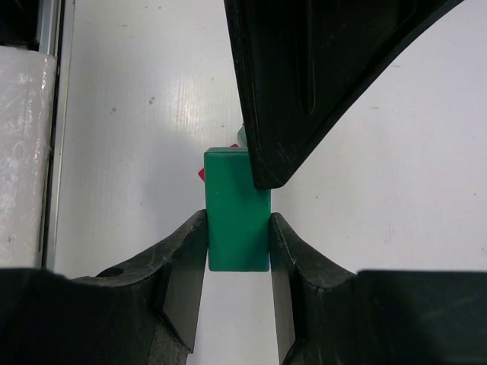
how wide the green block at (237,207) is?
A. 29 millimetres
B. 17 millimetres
A
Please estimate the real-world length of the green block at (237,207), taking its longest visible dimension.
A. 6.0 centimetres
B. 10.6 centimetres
A
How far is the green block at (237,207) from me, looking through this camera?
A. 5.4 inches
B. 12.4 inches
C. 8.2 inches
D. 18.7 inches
A
